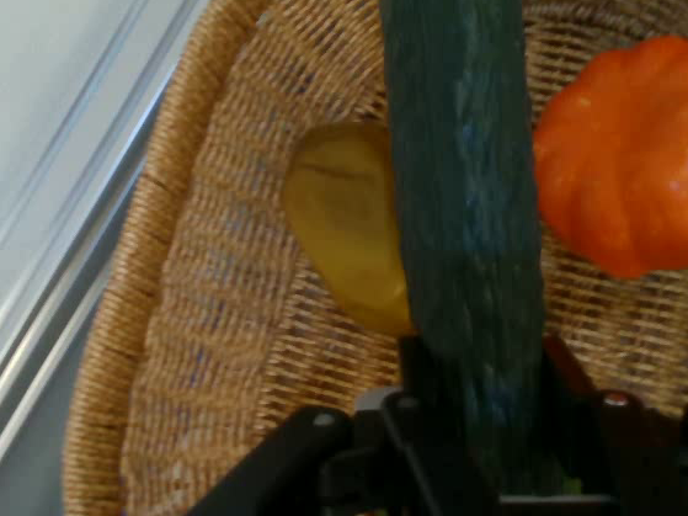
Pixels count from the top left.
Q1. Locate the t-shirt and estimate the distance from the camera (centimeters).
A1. not found

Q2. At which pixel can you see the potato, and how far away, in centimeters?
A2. column 348, row 232, 28 cm

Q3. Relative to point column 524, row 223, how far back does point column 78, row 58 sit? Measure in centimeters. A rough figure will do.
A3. 25

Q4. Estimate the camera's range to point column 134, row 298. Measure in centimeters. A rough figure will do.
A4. 32

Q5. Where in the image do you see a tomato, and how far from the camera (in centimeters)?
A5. column 640, row 153, 24 cm

